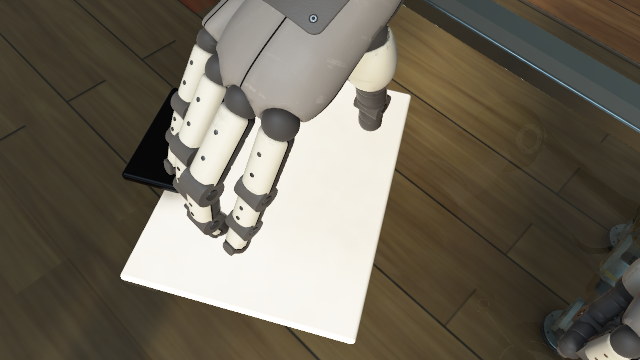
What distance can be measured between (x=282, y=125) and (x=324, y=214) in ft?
0.62

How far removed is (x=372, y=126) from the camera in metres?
0.27

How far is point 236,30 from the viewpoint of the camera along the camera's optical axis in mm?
189

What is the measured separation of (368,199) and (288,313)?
0.338ft

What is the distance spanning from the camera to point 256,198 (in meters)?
0.21

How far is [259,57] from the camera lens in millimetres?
182

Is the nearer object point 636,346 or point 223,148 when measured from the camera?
point 223,148

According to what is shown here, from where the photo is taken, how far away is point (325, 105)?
18.9 centimetres

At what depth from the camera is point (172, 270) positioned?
33.9cm

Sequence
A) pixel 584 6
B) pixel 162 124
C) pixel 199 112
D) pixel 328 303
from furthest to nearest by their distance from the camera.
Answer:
1. pixel 584 6
2. pixel 162 124
3. pixel 328 303
4. pixel 199 112

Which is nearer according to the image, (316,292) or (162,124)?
(316,292)

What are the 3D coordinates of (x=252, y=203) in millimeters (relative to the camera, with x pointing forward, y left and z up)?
(209, 28, -10)

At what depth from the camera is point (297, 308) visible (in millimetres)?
329

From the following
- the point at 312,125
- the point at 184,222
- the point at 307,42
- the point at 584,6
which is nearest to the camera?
the point at 307,42

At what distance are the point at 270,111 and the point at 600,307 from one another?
8.35 inches

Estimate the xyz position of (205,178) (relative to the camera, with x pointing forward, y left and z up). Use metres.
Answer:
(0.201, 0.045, 0.001)

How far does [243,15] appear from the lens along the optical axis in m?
0.19

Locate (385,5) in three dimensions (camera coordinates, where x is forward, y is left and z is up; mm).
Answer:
(183, -24, 63)

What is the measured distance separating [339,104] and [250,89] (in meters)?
0.25

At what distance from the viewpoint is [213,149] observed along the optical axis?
0.20 meters

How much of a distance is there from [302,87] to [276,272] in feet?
0.62

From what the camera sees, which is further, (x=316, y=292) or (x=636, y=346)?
(x=316, y=292)

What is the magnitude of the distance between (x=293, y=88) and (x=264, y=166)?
3.4cm
